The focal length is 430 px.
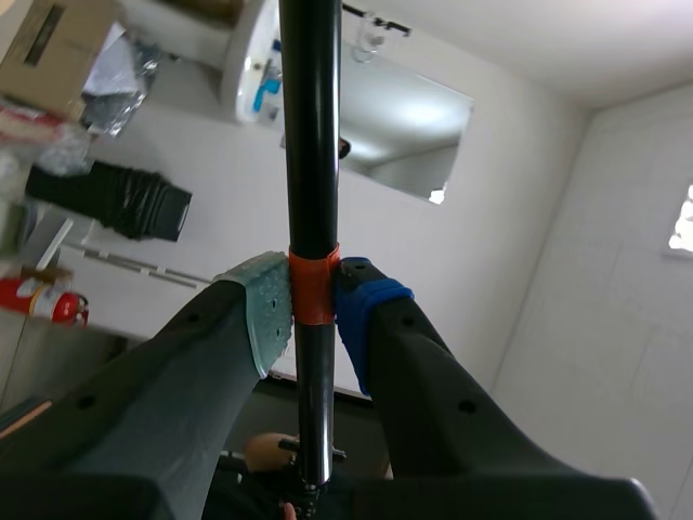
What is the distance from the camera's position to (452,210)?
2370 mm

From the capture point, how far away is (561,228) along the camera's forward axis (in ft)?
7.86

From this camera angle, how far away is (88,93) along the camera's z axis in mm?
1569

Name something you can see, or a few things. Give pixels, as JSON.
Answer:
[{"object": "rod", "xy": [312, 141]}]

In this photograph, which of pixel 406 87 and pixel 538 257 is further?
pixel 538 257

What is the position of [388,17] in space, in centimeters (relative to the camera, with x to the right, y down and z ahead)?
(18.0, -122.8, 215.2)

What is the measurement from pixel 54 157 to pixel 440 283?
74.91 inches

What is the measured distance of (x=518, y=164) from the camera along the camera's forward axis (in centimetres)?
239.5

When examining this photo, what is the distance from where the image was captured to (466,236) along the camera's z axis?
7.889 ft

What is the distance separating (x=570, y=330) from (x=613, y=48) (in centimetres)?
130.8

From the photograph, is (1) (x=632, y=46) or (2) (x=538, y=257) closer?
(1) (x=632, y=46)

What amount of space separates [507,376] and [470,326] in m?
0.36

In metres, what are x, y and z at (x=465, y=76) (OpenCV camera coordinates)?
(0.604, -0.976, 2.269)

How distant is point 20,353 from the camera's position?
84.59 inches

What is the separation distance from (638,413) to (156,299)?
2217 millimetres

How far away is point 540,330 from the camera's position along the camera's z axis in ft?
7.58

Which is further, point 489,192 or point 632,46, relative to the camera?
point 489,192

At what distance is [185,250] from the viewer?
2093mm
